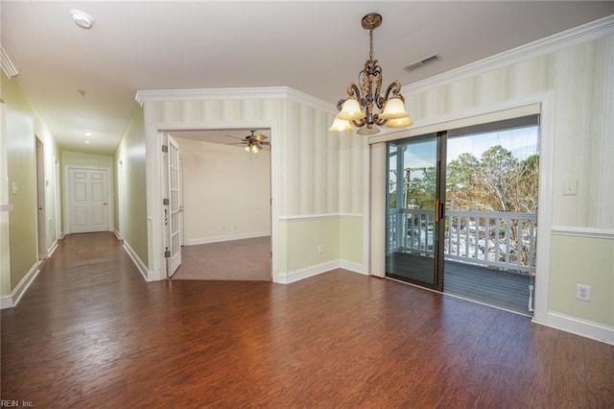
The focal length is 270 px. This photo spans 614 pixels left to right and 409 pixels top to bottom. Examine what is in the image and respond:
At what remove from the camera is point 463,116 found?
2.79m

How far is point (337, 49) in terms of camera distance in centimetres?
241

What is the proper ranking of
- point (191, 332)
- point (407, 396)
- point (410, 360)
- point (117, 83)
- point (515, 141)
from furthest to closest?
point (515, 141) → point (117, 83) → point (191, 332) → point (410, 360) → point (407, 396)

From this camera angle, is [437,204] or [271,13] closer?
[271,13]

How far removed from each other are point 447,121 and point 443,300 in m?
1.94

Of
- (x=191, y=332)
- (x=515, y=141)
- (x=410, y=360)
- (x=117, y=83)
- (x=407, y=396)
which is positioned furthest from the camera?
(x=515, y=141)

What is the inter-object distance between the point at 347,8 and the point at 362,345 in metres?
2.46

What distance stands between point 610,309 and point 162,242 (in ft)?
14.7

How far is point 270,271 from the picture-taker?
3977 millimetres

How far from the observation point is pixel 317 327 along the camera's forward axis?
2.29 metres

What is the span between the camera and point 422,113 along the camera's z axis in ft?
10.3

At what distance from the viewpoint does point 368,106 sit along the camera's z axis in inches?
80.6

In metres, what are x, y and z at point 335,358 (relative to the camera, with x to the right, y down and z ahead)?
(0.20, 1.07, 1.86)

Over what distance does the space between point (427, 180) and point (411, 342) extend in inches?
75.0

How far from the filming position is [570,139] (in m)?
2.22

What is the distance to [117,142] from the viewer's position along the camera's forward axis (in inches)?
254

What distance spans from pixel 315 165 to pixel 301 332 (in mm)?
2230

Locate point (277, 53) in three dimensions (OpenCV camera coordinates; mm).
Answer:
(-271, -1398, 2473)

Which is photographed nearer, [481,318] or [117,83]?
[481,318]

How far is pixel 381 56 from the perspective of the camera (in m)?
2.52

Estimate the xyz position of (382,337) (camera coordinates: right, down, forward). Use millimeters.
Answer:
(603, 1064, 2139)

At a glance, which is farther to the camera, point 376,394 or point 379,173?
point 379,173

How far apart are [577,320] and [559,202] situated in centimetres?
98
